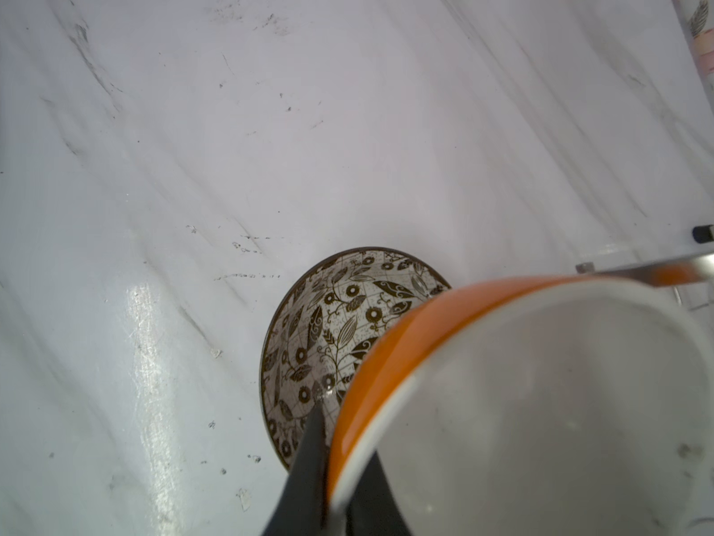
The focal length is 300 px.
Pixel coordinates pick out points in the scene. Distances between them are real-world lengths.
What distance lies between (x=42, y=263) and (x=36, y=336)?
4.7 cm

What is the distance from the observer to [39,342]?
0.618ft

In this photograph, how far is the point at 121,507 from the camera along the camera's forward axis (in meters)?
0.191

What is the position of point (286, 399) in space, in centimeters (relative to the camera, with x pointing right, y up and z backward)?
(-3.9, -6.6, -16.3)

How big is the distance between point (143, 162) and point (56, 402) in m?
0.166

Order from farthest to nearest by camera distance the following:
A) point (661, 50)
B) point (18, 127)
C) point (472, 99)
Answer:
point (661, 50), point (472, 99), point (18, 127)

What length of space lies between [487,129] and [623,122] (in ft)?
0.497

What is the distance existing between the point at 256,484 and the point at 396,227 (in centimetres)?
20.7

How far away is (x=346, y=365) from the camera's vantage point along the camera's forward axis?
19.8cm

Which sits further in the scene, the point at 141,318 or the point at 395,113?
the point at 395,113

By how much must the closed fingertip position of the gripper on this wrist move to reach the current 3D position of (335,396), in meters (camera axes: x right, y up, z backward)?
(-0.005, -0.030, -0.097)

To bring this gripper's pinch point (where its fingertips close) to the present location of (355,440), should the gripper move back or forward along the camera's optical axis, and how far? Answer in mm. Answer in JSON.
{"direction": "back", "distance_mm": 30}

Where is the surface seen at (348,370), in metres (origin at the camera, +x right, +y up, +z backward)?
(-0.006, -0.062, -0.198)

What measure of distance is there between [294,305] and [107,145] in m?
0.197

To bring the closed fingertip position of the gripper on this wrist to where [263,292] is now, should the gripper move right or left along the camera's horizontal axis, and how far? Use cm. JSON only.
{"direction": "left", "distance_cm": 6.3}

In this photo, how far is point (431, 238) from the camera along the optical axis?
0.259 m

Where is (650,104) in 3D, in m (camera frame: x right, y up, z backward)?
(0.301, 0.158, -0.328)

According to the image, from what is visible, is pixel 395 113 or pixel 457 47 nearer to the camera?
pixel 395 113

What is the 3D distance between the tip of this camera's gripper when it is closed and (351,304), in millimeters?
106

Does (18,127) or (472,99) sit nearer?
(18,127)

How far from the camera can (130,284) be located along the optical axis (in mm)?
205

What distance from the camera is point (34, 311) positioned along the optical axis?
0.621 feet

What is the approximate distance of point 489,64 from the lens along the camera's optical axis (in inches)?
11.48

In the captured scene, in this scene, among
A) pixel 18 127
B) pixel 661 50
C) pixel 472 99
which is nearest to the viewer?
pixel 18 127

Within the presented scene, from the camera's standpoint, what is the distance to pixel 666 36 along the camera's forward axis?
13.55 inches

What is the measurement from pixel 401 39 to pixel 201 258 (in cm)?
25.6

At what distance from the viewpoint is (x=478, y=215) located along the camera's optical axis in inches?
10.69
